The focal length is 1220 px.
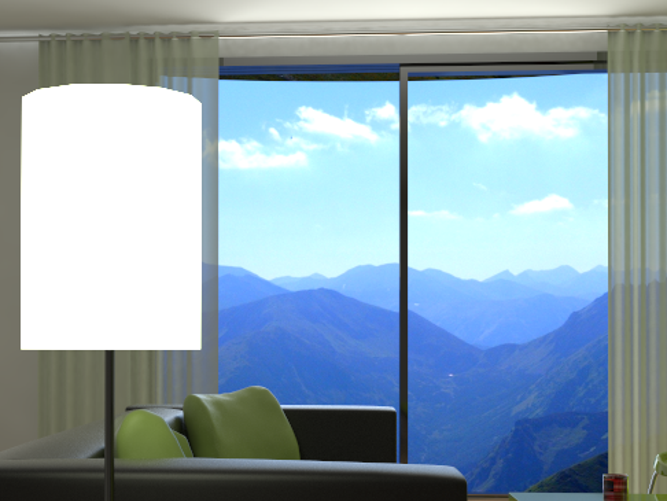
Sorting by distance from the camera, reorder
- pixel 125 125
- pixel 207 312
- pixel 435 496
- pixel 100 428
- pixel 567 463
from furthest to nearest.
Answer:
1. pixel 567 463
2. pixel 207 312
3. pixel 100 428
4. pixel 435 496
5. pixel 125 125

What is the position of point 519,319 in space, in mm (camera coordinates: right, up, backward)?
(1942, -727, -12929)

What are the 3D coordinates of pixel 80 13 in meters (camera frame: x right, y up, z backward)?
(-1.36, 1.27, -6.54)

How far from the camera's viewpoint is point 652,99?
679cm

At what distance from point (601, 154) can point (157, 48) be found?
7.13 metres

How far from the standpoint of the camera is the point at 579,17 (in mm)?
6807

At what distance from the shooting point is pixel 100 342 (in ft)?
5.85

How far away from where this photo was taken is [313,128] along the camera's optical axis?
13.1 metres

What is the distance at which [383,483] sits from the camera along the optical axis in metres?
2.15

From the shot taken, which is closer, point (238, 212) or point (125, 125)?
point (125, 125)

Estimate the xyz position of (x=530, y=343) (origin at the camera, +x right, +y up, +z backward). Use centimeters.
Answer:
(205, -98, -1289)

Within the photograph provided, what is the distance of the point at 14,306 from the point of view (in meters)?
6.82

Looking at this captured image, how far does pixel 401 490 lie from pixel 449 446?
1093cm

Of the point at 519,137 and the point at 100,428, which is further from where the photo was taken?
the point at 519,137

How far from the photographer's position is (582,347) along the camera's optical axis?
12760mm

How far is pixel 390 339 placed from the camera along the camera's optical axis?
13.0 metres

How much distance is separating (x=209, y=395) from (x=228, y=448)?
24 centimetres

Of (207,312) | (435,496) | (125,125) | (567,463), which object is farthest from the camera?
(567,463)

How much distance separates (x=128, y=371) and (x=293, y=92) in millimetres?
6947

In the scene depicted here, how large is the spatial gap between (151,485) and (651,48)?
17.4 feet

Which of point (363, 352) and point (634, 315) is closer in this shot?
point (634, 315)

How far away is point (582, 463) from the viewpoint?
1267cm

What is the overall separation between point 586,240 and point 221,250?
3.79 metres
